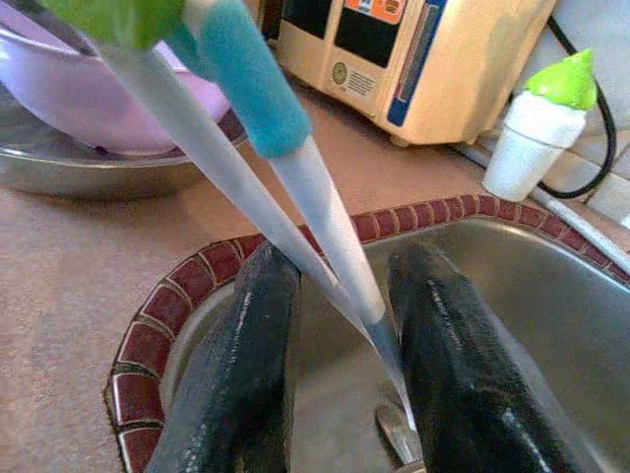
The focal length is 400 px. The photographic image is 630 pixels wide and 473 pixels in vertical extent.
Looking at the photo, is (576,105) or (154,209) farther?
(576,105)

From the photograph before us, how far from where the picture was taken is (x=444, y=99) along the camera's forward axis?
0.31 metres

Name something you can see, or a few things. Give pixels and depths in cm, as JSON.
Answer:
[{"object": "thin utensil", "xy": [294, 187], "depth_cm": 6.7}]

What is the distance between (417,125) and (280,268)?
272 millimetres

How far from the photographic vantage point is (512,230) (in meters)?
0.32

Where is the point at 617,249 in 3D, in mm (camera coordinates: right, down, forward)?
(228, 15, 294)

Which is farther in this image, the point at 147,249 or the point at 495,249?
the point at 495,249

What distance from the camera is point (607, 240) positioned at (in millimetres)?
299

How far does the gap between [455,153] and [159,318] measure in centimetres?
33.5

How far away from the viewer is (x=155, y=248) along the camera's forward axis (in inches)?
7.23

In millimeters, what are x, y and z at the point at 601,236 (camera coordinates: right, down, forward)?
(222, 4, 302)

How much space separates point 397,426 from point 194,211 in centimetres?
22.9

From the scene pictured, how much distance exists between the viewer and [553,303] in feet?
1.03

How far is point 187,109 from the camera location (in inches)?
2.49

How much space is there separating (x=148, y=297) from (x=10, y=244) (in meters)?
0.06

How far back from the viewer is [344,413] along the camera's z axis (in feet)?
1.00

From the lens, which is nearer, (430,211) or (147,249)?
(147,249)

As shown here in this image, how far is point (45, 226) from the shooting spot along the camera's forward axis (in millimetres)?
178
